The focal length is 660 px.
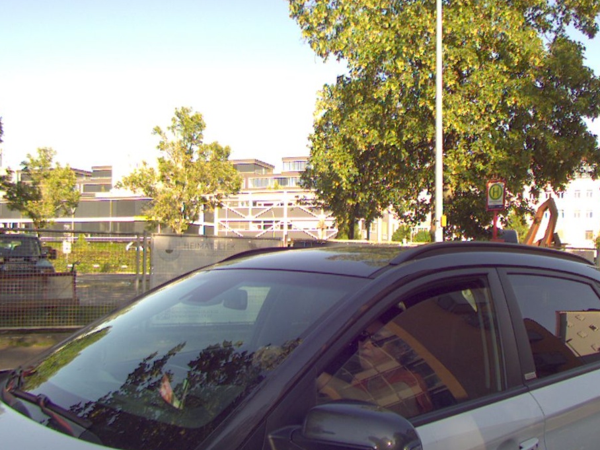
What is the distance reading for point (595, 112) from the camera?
50.7 ft

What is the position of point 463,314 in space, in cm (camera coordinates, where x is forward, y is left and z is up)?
(359, -90, -48)

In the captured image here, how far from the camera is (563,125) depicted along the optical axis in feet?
55.2

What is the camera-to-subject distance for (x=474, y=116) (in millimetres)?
16058

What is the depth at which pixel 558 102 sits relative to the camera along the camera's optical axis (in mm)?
17131

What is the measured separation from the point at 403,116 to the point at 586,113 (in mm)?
4681

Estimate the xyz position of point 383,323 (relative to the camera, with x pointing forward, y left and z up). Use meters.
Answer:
(3.71, -0.48, -0.54)

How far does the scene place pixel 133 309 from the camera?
8.20 feet

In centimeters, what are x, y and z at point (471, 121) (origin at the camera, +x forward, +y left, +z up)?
(1830, -474, 272)

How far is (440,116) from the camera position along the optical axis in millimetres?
14709

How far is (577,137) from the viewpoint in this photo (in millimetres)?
16266

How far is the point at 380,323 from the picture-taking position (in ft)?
12.1

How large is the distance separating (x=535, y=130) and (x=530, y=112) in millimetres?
1088

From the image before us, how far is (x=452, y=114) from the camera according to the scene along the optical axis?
48.5ft

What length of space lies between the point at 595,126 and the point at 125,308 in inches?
668

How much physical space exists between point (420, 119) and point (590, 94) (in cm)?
395
